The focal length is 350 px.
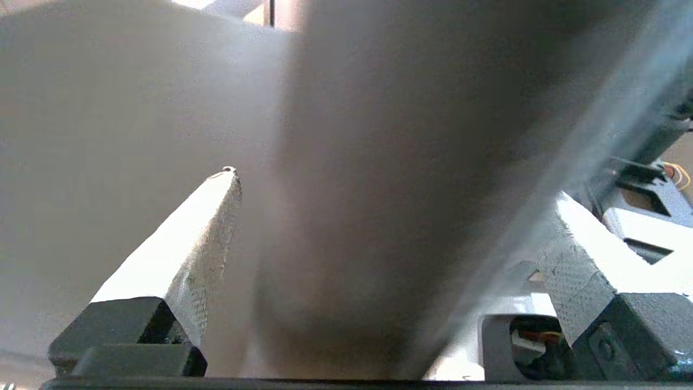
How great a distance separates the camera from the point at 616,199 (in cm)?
44.5

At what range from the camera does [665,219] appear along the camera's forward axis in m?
0.42

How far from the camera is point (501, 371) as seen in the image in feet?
1.57

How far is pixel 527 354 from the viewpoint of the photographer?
20.56 inches

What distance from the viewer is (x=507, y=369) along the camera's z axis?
19.02 inches

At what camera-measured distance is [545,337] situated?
53.8 centimetres

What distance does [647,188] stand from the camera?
1.508ft

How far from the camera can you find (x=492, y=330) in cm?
52.5

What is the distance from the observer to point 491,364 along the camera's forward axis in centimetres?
48.6
